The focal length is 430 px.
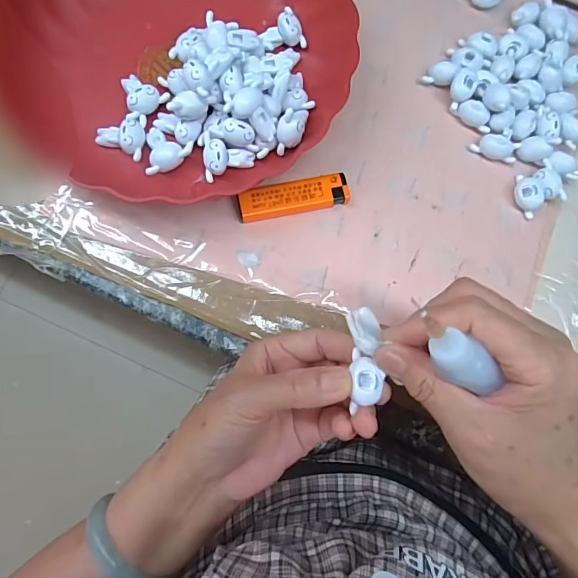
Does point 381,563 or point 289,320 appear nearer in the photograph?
point 381,563

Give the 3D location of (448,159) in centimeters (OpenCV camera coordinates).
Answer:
(12.4, -10.1, 33.1)

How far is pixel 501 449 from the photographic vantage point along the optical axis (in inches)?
7.40

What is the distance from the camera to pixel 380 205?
31.9cm

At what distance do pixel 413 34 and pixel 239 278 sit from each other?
0.828ft

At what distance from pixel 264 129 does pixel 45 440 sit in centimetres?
108.0

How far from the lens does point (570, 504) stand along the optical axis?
7.63 inches

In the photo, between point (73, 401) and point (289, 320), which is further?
point (73, 401)

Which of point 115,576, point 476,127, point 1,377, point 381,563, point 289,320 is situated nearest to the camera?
point 381,563

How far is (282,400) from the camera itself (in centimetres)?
21.9

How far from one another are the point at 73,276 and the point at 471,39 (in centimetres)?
35.7

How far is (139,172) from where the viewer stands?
1.004 ft

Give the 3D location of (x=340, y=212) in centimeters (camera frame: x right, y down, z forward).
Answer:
(3.8, -5.7, 31.7)

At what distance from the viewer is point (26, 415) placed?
1.048 meters

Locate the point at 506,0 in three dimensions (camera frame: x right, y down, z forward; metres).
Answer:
(0.181, -0.240, 0.355)

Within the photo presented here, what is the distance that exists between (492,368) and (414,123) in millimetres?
221

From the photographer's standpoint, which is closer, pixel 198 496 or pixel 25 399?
pixel 198 496

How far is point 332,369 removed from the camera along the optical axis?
0.725ft

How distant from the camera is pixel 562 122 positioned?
1.087ft

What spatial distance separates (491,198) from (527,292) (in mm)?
76

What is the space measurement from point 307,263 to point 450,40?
0.228 meters

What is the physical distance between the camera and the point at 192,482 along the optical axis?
0.236 metres

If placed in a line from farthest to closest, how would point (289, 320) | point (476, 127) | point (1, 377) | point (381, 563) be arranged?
1. point (1, 377)
2. point (476, 127)
3. point (289, 320)
4. point (381, 563)
